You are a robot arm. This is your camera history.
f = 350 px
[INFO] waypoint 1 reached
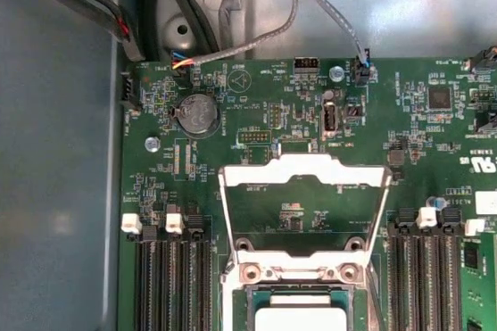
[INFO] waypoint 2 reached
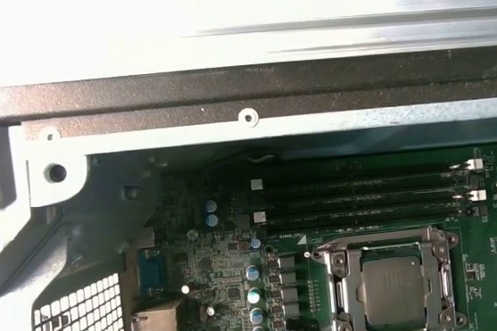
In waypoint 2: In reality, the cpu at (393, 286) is 43 millimetres wide.
